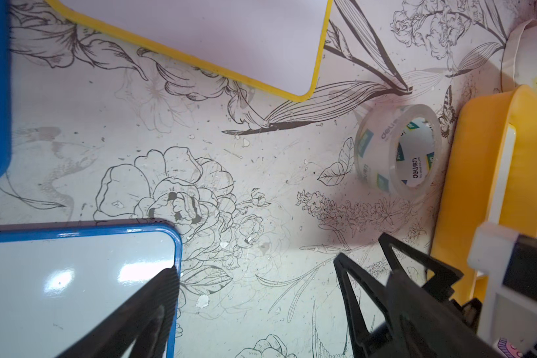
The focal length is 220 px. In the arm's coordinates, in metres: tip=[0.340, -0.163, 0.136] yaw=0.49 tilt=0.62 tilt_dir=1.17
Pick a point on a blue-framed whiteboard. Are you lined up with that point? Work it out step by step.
Blue-framed whiteboard: pixel (56, 278)
Where the gripper would land if lowered vertically: (218, 204)
Offset right in the image: about -0.111 m
Offset up in the image: about -0.034 m
Image right, in the arm's axes = (cos(yaw), sin(yaw)) = (cos(0.49), sin(0.49)) = (0.882, 0.471)
Image up, in the arm's axes = (-sin(yaw), cos(yaw)) = (-0.471, 0.882)
Move = offset right * image right + offset up * image up = -0.111 * (0.882, 0.471) + (-0.034) * (-0.471, 0.882) = (-0.082, -0.082) m
New position = tip + move = (0.340, -0.163) + (-0.082, -0.082) = (0.258, -0.245) m
Length of the move = sqrt((-0.082)^2 + (-0.082)^2) = 0.116 m
Lined up (within 0.02 m)? 0.116 >= 0.02, so no
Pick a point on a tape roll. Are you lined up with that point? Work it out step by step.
Tape roll: pixel (397, 140)
Where the gripper would land if lowered vertically: (218, 204)
Offset right in the image: about 0.179 m
Offset up in the image: about 0.054 m
Image right, in the arm's axes = (cos(yaw), sin(yaw)) = (cos(0.49), sin(0.49)) = (0.882, 0.471)
Image up, in the arm's axes = (-sin(yaw), cos(yaw)) = (-0.471, 0.882)
Move = offset right * image right + offset up * image up = 0.179 * (0.882, 0.471) + 0.054 * (-0.471, 0.882) = (0.132, 0.132) m
New position = tip + move = (0.340, -0.163) + (0.132, 0.132) = (0.472, -0.031) m
Length of the move = sqrt(0.132^2 + 0.132^2) = 0.187 m
Lined up (within 0.02 m)? 0.187 >= 0.02, so no
